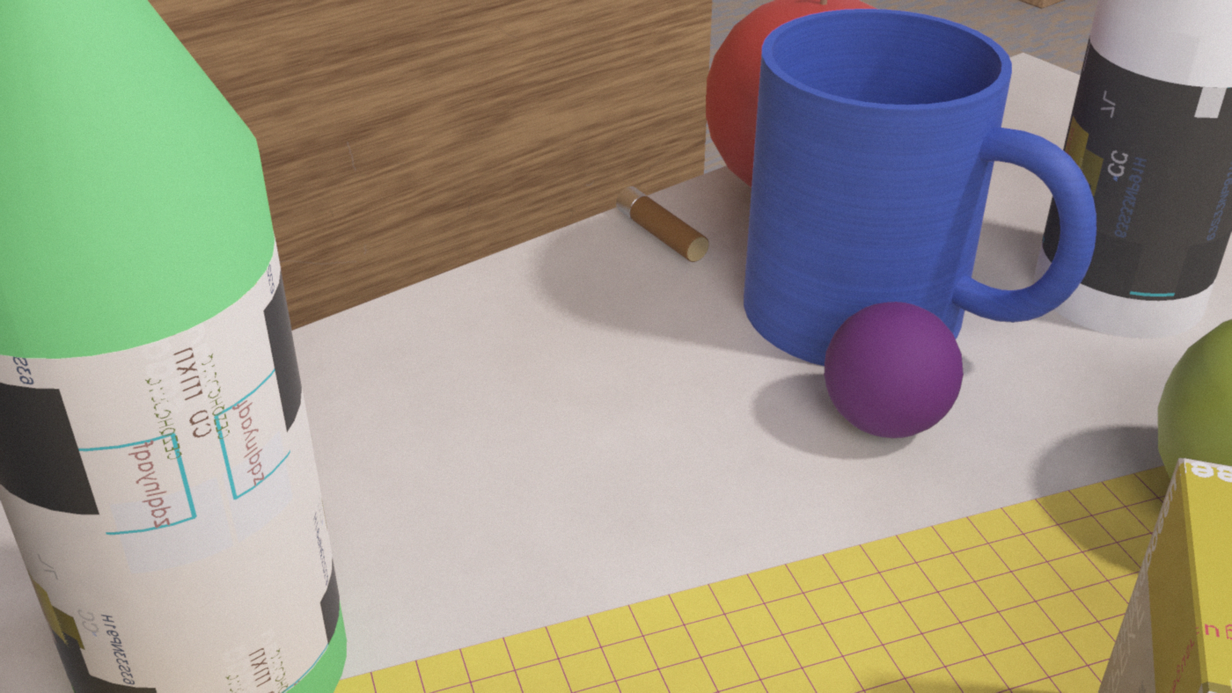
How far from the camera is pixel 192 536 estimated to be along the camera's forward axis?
0.249 metres

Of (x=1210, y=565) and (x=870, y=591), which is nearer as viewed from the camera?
(x=1210, y=565)

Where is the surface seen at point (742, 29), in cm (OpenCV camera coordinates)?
(4.6, -11.5, 46.5)

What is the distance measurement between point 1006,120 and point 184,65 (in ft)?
1.351

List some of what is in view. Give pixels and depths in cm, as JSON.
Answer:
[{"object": "mug", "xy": [890, 178], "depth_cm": 36.7}]

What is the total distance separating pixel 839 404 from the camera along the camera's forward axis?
0.370m

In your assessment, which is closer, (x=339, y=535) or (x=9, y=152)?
(x=9, y=152)

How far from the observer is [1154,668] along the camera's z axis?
0.251 meters

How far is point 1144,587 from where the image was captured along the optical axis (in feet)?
0.893

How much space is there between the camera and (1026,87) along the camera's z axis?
22.80 inches

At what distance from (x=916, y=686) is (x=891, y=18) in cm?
21.4

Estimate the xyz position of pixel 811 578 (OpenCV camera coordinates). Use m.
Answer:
(0.051, 0.061, 0.335)

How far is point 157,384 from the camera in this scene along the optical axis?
8.95 inches

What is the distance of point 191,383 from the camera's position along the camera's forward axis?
231 mm

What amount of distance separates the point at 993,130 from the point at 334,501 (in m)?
0.216

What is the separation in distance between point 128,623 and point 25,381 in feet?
0.201

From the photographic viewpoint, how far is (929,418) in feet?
1.192

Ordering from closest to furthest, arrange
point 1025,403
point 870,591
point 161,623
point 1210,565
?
point 1210,565
point 161,623
point 870,591
point 1025,403
